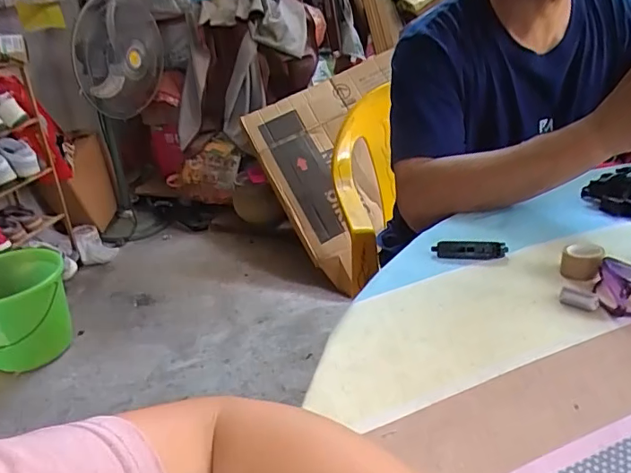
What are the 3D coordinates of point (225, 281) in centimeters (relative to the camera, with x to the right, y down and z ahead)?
(-38.3, 19.3, 214.5)

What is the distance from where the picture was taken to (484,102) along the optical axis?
0.791 m

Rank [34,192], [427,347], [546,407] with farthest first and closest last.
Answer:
[34,192], [427,347], [546,407]

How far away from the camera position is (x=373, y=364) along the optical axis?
0.406m

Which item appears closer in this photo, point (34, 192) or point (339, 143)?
point (339, 143)

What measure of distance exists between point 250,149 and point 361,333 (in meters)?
2.242

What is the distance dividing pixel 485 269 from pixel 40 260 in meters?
1.713

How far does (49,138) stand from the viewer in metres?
2.301

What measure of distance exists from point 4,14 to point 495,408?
237.7 cm

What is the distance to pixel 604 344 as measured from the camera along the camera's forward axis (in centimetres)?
40.7

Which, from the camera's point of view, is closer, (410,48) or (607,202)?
(607,202)

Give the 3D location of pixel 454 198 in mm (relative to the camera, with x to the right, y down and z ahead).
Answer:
(178, -49, 642)

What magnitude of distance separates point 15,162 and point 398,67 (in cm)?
178.8

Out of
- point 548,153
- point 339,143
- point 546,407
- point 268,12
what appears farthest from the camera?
point 268,12

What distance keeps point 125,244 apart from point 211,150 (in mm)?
664

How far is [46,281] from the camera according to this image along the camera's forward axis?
1.637m

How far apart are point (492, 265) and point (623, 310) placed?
0.419ft

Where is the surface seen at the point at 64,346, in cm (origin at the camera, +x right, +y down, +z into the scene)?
(-79.1, 34.6, 158.7)

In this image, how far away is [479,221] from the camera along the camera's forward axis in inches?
24.32

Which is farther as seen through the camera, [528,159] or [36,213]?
[36,213]

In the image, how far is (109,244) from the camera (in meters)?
2.592

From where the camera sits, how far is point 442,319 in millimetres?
439

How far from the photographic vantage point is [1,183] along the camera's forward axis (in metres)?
2.014
